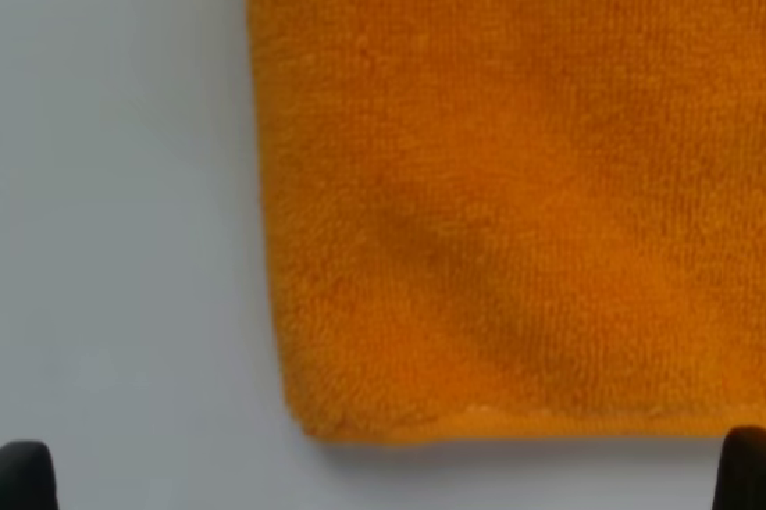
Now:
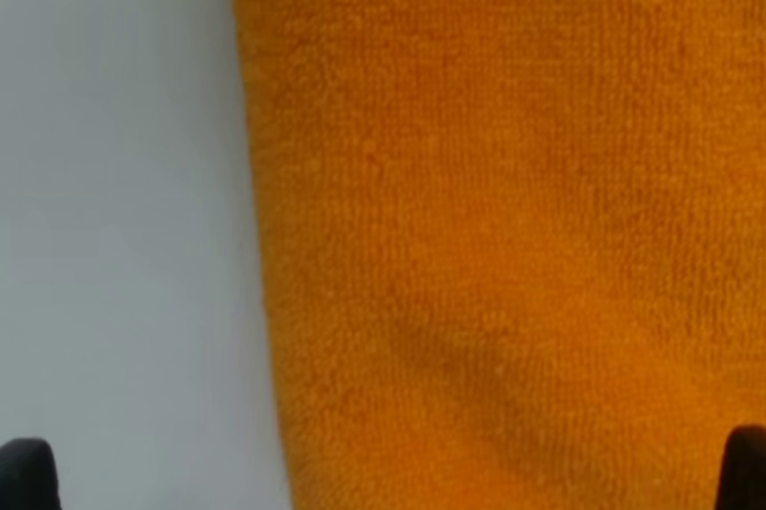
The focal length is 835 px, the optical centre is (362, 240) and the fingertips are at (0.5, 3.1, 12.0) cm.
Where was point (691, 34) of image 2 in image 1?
out of view
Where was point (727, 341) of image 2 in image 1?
[701, 240]
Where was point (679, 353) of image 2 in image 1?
[654, 251]
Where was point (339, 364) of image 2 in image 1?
[330, 254]
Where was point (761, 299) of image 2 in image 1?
[734, 199]
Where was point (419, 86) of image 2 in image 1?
out of view
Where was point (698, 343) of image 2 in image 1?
[673, 242]
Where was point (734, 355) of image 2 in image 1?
[708, 254]
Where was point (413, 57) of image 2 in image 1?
out of view
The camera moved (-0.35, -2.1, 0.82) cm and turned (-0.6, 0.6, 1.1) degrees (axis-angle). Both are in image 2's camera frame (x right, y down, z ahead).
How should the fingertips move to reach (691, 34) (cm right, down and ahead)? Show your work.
Match in image 1: out of view, so can't triangulate
Depth ≈ 14.4 cm
Right of the camera = (x − centre x) × depth ÷ focal length = (691 − 362) × 14.4 ÷ 835 = 5.7 cm
Down from the camera = (y − centre y) × depth ÷ focal length = (34 − 240) × 14.4 ÷ 835 = -3.6 cm
From the fingertips = (right, down, depth) − fingertips = (5.7, -3.6, 14.4) − (0.5, 3.1, 12.0) = (5.2, -6.7, 2.4) cm
Would the fingertips close on that exact spot? no
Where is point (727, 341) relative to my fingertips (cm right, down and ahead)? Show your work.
Match in image 1: (701, 240)
Lens distortion: small
Without the rotation = (701, 240) rotated by (0.6, -0.6, -1.1) degrees = (691, 225)
Shift in y = 225 − 341 = -116 px
Pixels from centre = 225 − 240 = -15 px
Depth = (focal length × move down − pixels from centre × move ahead) ÷ shift = (835 × (-2.1) − (-15) × 0.82) ÷ (-116) = (-1753.5 − (-12.3)) ÷ (-116) = -1741.2 ÷ (-116) = 15.0 cm
Right of the camera = (x − centre x) × depth ÷ focal length = (727 − 362) × 15.0 ÷ 835 = 6.6 cm
Down from the camera = (y − centre y) × depth ÷ focal length = (341 − 240) × 15.0 ÷ 835 = 1.8 cm
From the fingertips = (right, down, depth) − fingertips = (6.6, 1.8, 15.0) − (0.5, 3.1, 12.0) = (6.1, -1.3, 3.0) cm
Would the fingertips close on that exact spot? no
